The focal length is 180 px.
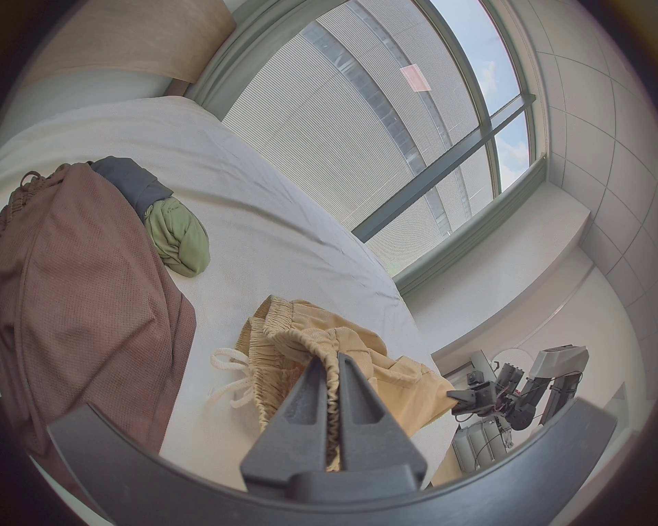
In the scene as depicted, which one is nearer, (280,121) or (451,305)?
(280,121)

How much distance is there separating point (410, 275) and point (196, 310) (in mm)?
1937

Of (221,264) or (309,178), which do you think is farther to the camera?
(309,178)

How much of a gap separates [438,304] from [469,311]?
0.357m

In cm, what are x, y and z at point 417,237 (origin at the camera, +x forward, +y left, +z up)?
(167.2, -90.9, 25.5)

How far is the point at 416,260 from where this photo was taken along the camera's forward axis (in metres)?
1.807

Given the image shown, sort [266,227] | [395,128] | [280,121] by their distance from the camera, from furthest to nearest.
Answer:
[395,128] → [280,121] → [266,227]

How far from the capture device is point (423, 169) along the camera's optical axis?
1299mm

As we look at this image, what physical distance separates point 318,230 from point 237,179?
39.6 cm

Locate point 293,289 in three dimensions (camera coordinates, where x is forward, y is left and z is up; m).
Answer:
(0.396, 0.078, -0.059)

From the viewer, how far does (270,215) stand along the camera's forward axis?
20.19 inches

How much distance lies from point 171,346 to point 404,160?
5.272ft

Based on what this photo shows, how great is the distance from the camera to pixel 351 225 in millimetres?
1548

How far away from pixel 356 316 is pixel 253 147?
1.125 meters

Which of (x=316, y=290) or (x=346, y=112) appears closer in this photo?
(x=316, y=290)

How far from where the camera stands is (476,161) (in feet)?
3.955

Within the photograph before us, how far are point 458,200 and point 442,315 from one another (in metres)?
1.238

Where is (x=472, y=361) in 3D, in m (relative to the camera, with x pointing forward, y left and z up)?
(1.608, -1.745, -1.191)

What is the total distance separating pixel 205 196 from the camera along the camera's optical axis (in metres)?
0.333

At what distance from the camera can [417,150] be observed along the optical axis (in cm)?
117.8

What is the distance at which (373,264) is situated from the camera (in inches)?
50.45

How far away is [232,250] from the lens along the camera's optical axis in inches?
12.61

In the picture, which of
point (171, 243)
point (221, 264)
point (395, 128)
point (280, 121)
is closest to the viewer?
point (171, 243)
